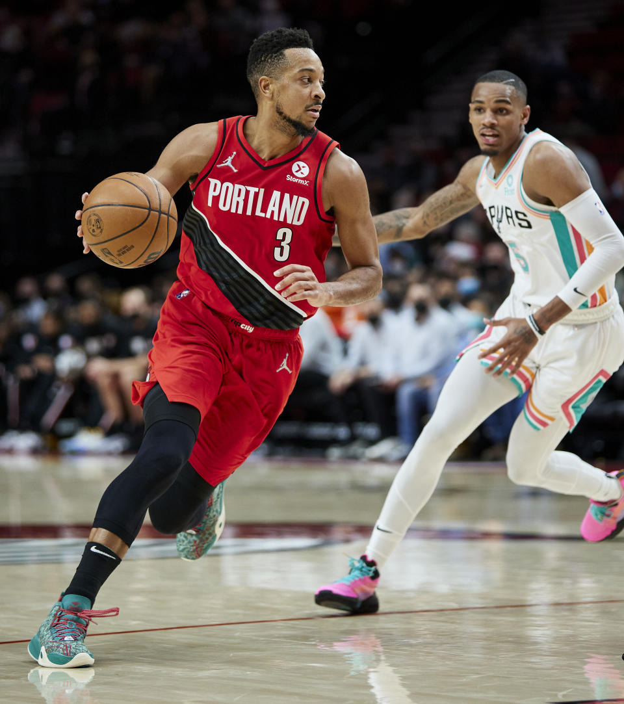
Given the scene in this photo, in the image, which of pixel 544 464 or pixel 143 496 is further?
pixel 544 464

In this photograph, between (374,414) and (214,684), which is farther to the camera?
(374,414)

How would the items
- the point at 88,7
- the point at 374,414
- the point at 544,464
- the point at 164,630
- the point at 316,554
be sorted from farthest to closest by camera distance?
the point at 88,7, the point at 374,414, the point at 316,554, the point at 544,464, the point at 164,630

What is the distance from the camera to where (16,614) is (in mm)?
8898

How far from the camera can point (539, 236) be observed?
9992 millimetres

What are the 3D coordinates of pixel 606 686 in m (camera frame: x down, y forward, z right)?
(0.91, 6.49, 0.80)

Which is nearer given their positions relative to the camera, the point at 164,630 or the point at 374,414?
the point at 164,630

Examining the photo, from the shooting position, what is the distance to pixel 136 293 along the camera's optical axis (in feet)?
101

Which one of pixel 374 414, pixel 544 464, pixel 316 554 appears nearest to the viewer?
pixel 544 464

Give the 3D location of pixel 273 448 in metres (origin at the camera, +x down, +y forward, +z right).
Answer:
(1.17, 28.98, -0.47)

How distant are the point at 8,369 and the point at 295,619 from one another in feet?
84.8

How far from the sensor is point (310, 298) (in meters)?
7.89

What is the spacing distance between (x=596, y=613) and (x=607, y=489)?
6.40 ft

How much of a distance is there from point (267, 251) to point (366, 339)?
18722 mm

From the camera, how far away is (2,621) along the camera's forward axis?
28.3 feet

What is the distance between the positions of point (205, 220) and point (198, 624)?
1.50 m

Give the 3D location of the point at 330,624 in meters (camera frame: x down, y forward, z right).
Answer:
(1.02, 8.87, 0.07)

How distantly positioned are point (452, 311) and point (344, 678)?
19390mm

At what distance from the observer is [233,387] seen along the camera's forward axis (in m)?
8.80

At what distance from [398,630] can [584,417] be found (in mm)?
14714

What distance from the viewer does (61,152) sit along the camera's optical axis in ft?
122

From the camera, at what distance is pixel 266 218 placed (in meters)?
8.70

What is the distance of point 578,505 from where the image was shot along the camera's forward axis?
17641mm
